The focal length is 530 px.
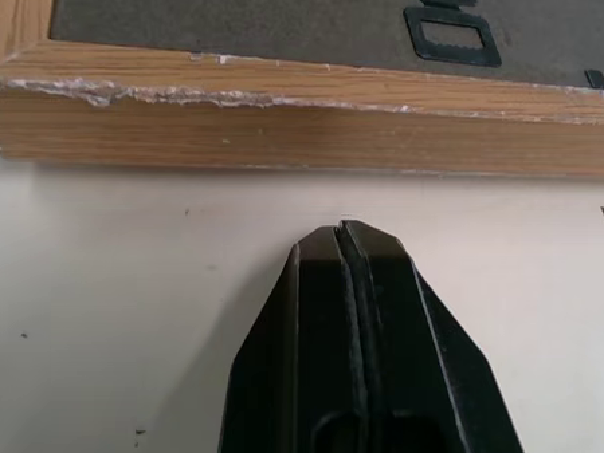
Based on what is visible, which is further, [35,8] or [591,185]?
[591,185]

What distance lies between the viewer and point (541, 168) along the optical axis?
0.390ft

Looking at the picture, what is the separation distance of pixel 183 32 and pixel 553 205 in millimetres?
94

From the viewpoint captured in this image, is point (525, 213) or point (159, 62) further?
point (525, 213)

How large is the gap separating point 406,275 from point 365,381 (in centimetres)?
1.6

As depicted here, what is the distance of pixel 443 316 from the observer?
0.072 m

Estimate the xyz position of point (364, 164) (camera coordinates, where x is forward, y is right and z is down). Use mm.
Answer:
(104, 12, -12)

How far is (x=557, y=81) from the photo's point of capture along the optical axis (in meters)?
0.115

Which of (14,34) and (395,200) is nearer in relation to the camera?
(14,34)

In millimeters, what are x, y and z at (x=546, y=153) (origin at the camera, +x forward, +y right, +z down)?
(114, 53, -16)

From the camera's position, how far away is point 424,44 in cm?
10.9

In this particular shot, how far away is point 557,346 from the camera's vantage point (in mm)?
112

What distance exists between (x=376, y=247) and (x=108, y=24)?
0.195 feet

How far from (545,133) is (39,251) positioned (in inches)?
3.98

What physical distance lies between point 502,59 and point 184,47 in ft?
0.226

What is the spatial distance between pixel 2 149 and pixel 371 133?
0.065 metres

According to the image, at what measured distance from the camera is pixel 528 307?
0.116m

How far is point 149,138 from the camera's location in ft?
0.294

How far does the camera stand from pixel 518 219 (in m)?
0.123

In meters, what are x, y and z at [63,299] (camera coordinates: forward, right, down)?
(0.092, -0.041, 0.013)

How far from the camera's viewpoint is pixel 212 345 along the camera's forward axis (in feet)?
0.311
